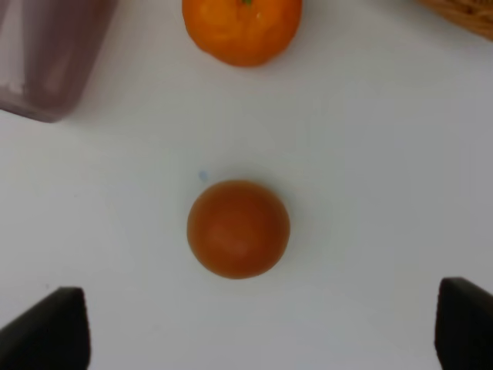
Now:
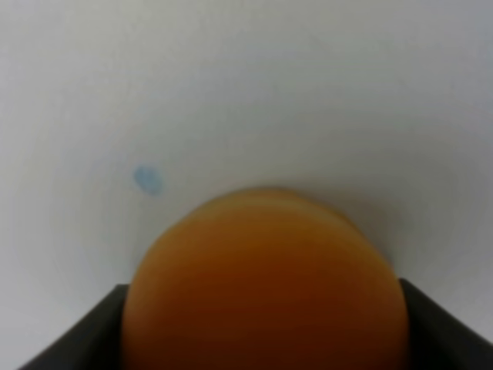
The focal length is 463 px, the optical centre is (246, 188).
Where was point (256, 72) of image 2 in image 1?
[241, 142]
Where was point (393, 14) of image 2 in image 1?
[282, 129]
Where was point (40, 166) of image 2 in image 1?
[164, 167]
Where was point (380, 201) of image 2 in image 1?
[280, 190]
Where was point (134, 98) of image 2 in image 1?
[201, 147]
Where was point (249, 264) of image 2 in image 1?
[237, 189]
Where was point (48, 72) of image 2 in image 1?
[176, 136]
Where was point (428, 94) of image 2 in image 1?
[294, 154]
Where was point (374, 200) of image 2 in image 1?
[278, 190]
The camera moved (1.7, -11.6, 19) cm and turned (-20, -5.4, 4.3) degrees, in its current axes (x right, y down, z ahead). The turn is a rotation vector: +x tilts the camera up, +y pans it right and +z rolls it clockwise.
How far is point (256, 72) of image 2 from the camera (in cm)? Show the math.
In image 1: (241, 142)
Lens distortion: small
Without the rotation = (241, 142) rotated by (20, 5.4, -4.3) degrees = (277, -36)
Parallax in y = -36 - 72 = -108 px
Pixels from centre = -36 - 188 = -224 px
Depth = (focal length · move down - pixels from centre · move ahead) / parallax = (463 · (-11.6) - (-224) · 19) / (-108) = (-5370.8 - (-4256)) / (-108) = -1114.8 / (-108) = 10.3 cm
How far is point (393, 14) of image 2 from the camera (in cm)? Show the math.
In image 1: (282, 129)
Lens distortion: small
Without the rotation = (282, 129) rotated by (20, 5.4, -4.3) degrees = (322, -57)
Parallax in x = 322 - 393 = -71 px
Pixels from centre = 322 - 246 = 76 px
Depth = (focal length · move right - pixels from centre · move ahead) / parallax = (463 · 1.7 - 76 · 19) / (-71) = (787.1 - 1444) / (-71) = -656.9 / (-71) = 9.3 cm
